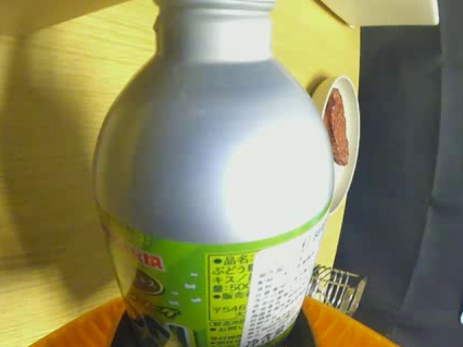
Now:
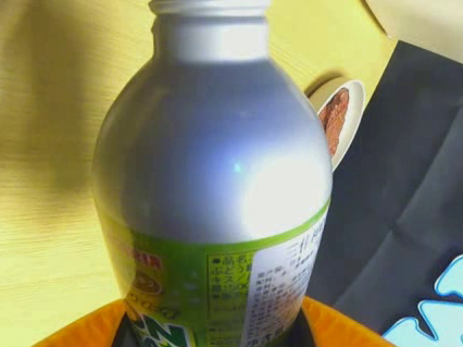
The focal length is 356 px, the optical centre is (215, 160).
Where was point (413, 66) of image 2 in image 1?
[384, 46]
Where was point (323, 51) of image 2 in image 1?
[302, 59]
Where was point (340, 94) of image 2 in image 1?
[333, 95]
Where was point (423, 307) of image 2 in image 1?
out of view
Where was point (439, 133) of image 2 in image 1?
[434, 99]
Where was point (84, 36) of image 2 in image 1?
[81, 102]
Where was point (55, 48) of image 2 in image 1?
[58, 120]
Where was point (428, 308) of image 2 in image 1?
out of view
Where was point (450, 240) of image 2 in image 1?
out of view
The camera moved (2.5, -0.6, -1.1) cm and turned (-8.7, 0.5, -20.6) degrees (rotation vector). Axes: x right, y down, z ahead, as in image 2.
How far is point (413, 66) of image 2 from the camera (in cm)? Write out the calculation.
In image 1: (384, 46)
Lens distortion: too large to triangulate
Estimated depth ≈ 64.1 cm
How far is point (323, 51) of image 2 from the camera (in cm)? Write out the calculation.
In image 1: (302, 59)
Lens distortion: too large to triangulate
Estimated depth ≈ 40.1 cm
